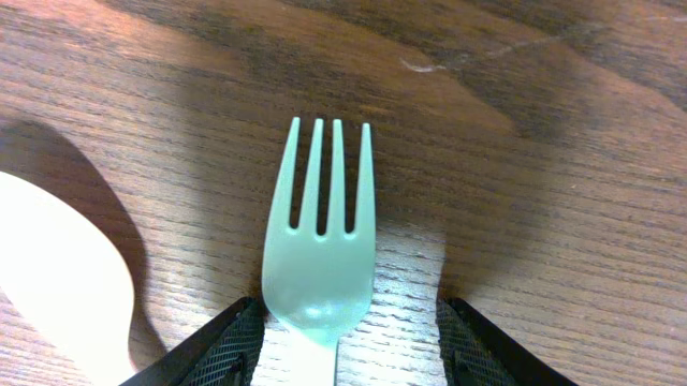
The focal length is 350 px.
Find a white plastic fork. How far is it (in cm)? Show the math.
Location: (318, 266)
Opposite edges: (264, 248), (375, 256)
Apparent span = sqrt((375 - 264)^2 + (256 - 248)^2) = 111 px
Actual span: about 2.5 cm
Distance = focal length * actual span / apparent span = 350 * 2.5 / 111 = 7.9 cm
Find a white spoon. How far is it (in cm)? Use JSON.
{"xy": [66, 278], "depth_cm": 8.4}
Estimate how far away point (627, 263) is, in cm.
9.0
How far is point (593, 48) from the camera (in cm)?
7.2
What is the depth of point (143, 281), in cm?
9.5
